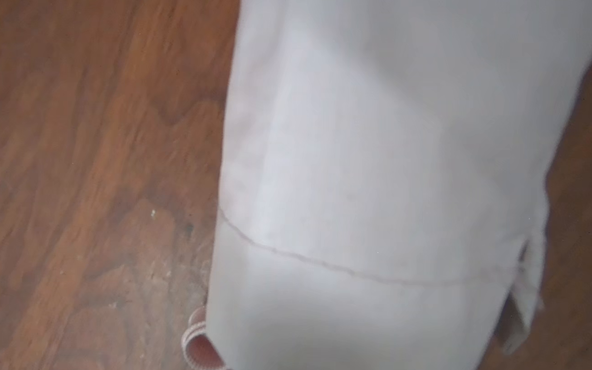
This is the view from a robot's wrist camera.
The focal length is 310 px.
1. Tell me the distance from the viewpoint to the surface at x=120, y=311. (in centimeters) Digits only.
9.4
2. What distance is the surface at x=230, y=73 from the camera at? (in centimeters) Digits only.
8.5
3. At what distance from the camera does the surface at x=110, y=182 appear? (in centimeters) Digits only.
9.1
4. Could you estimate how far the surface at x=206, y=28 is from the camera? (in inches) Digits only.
3.3
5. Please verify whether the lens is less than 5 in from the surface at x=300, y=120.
Yep
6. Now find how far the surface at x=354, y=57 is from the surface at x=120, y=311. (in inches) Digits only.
3.9
